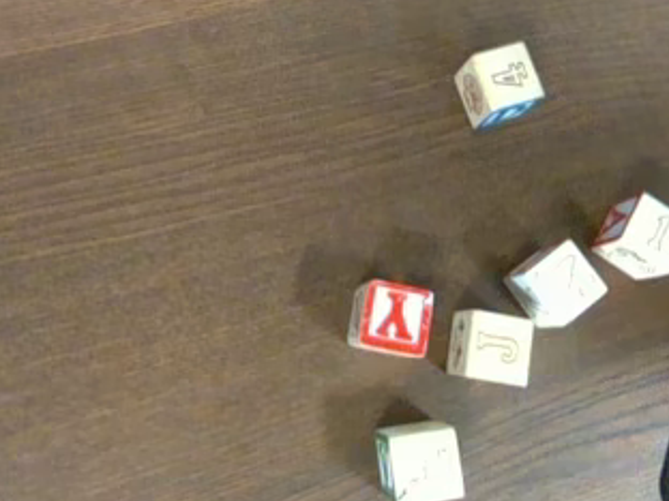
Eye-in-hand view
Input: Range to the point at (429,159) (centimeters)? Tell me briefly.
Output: The camera is 36.3 cm from the point at (429,159).
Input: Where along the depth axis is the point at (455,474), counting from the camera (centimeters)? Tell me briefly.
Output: Estimated at 30.8 cm.
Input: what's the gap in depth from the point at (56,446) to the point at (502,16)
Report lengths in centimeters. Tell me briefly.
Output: Close to 6.7 cm.
